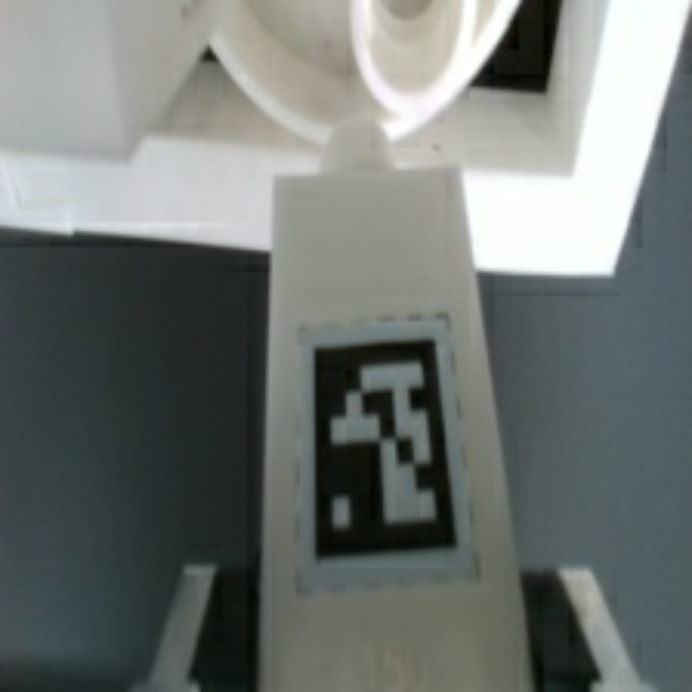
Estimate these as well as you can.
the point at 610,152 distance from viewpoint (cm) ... 14
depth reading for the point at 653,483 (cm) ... 23
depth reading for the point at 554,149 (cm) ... 15
